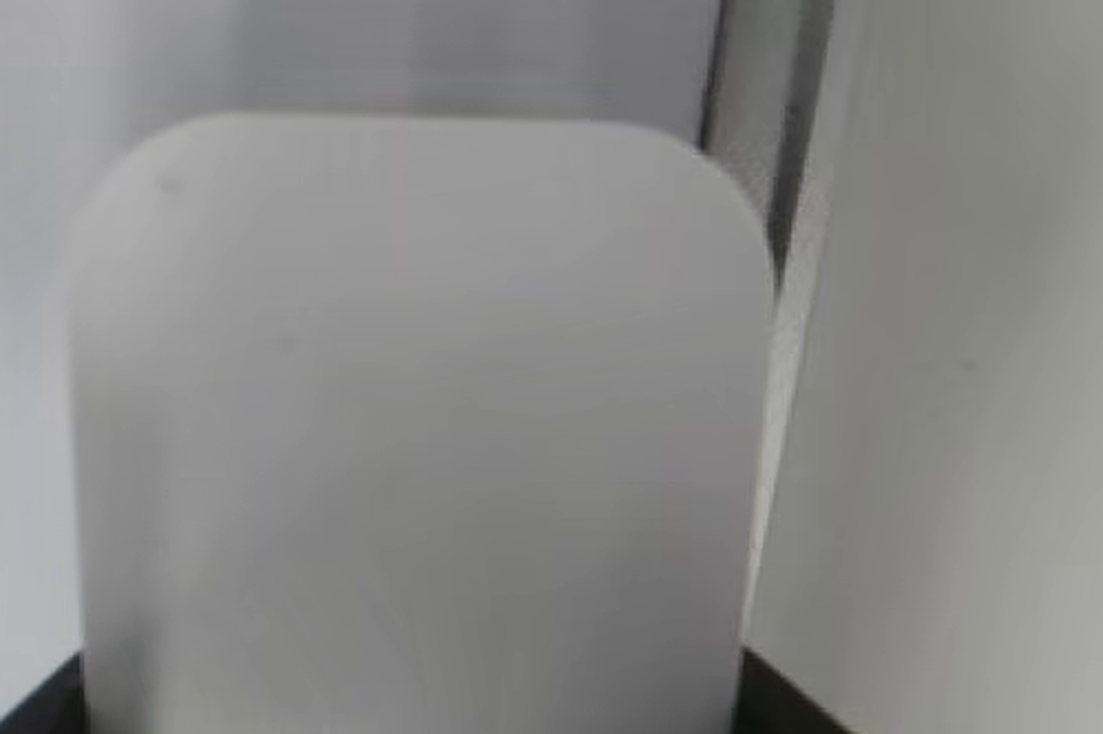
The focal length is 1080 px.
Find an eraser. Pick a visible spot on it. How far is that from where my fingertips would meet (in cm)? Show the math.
Where the fingertips would meet: pixel (403, 717), depth ≈ 12.1 cm
Eraser: pixel (410, 507), depth ≈ 9.2 cm
Forward = object depth − fingertip depth = 9.2 − 12.1 = -2.9 cm
Right of the fingertips ≈ 0.1 cm
Down from the fingertips ≈ -2.4 cm
Straight-line distance = √(forward² + right² + down²) = √((-2.9)² + 0.1² + (-2.4)²) = 3.8 cm
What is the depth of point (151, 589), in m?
0.095
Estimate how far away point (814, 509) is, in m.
0.170
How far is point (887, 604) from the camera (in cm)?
17.5
